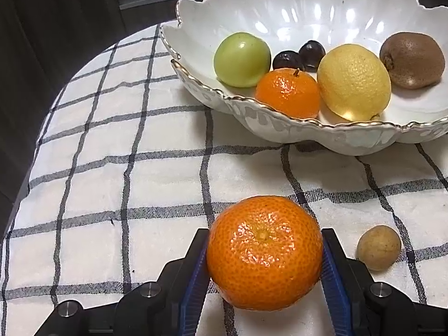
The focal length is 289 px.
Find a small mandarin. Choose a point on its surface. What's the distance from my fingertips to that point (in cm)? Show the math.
Where the fingertips would meet: pixel (264, 238), depth ~ 13.1 cm
Small mandarin: pixel (287, 93), depth ~ 19.0 cm
Forward = object depth - fingertip depth = 19.0 - 13.1 = 5.9 cm
Right of the fingertips ~ 1.6 cm
Down from the fingertips ~ -8.2 cm
Straight-line distance = sqrt(forward**2 + right**2 + down**2) = sqrt(5.9**2 + 1.6**2 + (-8.2)**2) = 10.2 cm
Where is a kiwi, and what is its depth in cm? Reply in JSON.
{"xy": [411, 60], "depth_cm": 21.0}
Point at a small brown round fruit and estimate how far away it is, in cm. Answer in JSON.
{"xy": [378, 247], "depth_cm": 14.3}
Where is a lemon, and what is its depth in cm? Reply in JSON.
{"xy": [355, 86], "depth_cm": 18.6}
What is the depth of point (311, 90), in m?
0.195
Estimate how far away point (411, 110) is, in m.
0.222
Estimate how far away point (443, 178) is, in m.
0.192
